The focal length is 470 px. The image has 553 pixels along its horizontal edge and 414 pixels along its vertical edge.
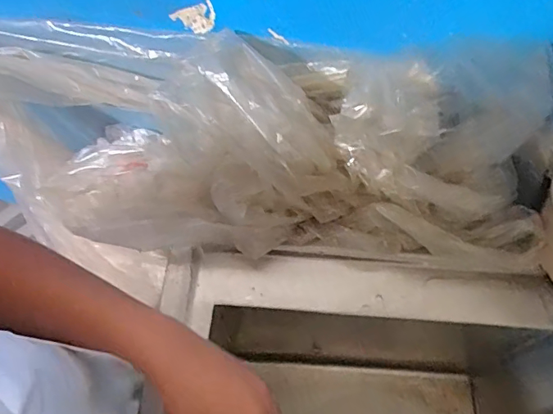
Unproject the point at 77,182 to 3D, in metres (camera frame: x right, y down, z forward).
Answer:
(-0.254, -0.033, 0.610)

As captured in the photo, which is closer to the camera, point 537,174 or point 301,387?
point 537,174

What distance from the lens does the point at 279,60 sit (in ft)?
1.874

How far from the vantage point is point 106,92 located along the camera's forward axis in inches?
24.63

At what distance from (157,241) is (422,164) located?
1.022 feet

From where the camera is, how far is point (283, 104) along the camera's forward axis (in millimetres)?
498

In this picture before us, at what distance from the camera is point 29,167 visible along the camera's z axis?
60.0 centimetres

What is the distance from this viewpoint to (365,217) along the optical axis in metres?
0.546

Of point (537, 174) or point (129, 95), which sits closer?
point (537, 174)

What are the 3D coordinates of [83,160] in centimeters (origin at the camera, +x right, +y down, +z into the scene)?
(-24.3, -5.9, 60.1)

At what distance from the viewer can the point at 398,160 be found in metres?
0.518

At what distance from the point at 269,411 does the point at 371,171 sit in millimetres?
278

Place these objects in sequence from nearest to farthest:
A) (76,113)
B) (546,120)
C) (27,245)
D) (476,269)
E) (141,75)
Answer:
(27,245), (546,120), (476,269), (141,75), (76,113)

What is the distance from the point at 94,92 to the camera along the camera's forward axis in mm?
622

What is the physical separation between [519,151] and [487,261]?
0.432ft

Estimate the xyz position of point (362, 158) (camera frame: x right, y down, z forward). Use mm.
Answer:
(95, -54, 518)

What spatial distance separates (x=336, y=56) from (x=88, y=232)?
1.174 feet

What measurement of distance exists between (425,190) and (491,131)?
95 mm

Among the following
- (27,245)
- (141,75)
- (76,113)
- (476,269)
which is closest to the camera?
(27,245)

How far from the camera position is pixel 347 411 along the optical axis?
821 millimetres

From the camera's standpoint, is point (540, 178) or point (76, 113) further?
point (76, 113)

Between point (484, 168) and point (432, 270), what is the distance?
0.454 feet

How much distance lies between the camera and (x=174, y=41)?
0.571 metres
